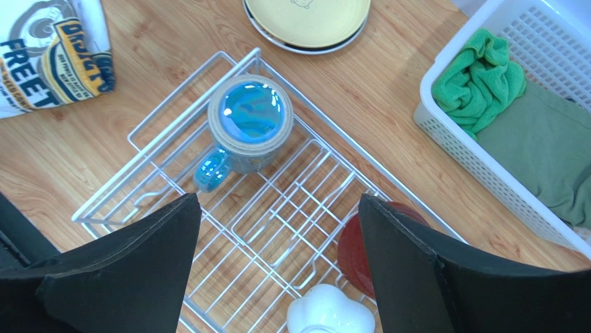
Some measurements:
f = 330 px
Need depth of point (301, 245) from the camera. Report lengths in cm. 46.0 cm
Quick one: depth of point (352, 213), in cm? 47.9 cm
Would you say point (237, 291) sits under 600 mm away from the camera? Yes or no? yes
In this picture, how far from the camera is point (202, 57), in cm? 48.7 cm
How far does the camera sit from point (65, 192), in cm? 42.0 cm
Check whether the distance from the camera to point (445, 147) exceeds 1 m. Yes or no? no
